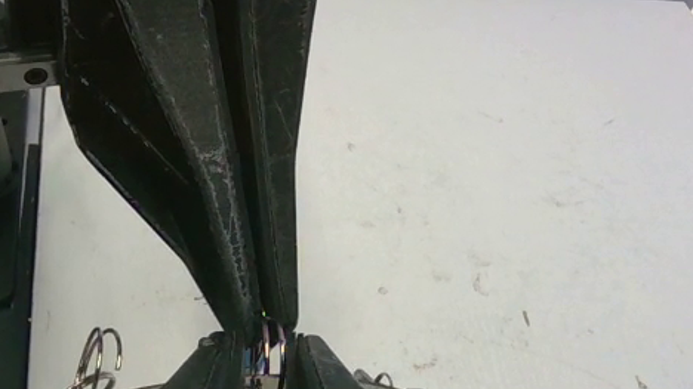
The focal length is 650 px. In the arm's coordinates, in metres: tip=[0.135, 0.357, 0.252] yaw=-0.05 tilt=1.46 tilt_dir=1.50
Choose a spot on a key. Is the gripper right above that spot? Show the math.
Key: pixel (258, 352)
Going straight down, the gripper lands at: (263, 346)
Offset right in the picture ≈ -0.002 m
Offset up in the picture ≈ -0.002 m
Picture right, in the arm's axes = (cos(yaw), sin(yaw)) = (cos(-0.05), sin(-0.05)) = (0.999, -0.050)
Picture up, in the arm's axes = (-sin(yaw), cos(yaw)) = (0.050, 0.999)
Move = offset right · picture right + offset up · picture up = -0.002 · (0.999, -0.050) + (-0.002) · (0.050, 0.999) = (-0.002, -0.002) m
New position = tip + move = (0.135, 0.357) + (-0.002, -0.002) = (0.133, 0.355) m
Length of the move = √((-0.002)² + (-0.002)²) = 0.003 m
Lined up (within 0.02 m)? 0.003 < 0.02, so yes
